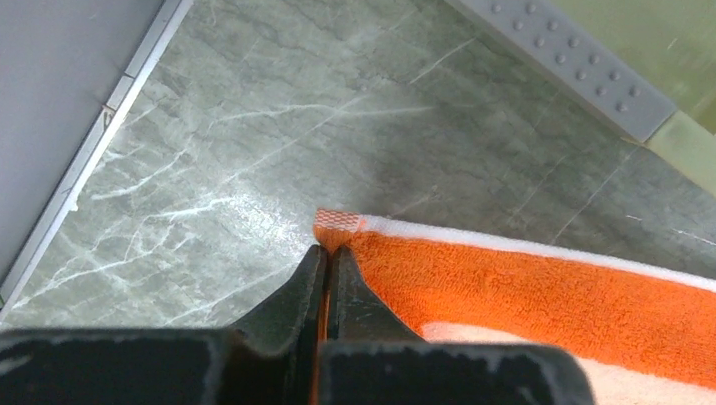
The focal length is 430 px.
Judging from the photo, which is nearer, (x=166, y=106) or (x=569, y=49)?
(x=569, y=49)

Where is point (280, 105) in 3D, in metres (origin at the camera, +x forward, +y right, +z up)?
(0.190, -0.034, 0.043)

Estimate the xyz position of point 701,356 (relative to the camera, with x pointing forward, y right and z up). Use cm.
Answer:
(20.0, 16.0, -7.2)

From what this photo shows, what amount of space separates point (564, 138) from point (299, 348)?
163 mm

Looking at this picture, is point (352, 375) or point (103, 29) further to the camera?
point (103, 29)

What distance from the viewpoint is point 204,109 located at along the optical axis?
0.631 ft

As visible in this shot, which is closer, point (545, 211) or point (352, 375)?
point (352, 375)

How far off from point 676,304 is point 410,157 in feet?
0.445

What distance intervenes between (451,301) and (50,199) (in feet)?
0.756

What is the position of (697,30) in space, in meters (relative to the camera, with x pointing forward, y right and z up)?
(0.171, 0.135, 0.068)

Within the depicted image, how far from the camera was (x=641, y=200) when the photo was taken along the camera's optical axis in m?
0.193

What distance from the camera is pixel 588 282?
188 millimetres

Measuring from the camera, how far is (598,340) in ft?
0.649

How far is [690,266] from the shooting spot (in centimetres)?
20.0

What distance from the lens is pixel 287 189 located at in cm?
20.1

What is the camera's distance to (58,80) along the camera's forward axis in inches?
7.16

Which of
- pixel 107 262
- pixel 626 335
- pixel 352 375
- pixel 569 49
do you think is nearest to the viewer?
pixel 352 375

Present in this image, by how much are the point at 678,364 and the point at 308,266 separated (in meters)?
0.193

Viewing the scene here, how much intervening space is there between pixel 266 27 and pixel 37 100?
0.101m

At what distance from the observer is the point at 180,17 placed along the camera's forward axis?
18.4 centimetres

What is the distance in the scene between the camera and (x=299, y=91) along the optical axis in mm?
188

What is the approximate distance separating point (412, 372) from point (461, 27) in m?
0.171

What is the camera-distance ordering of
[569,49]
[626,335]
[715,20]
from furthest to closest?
[626,335] → [715,20] → [569,49]
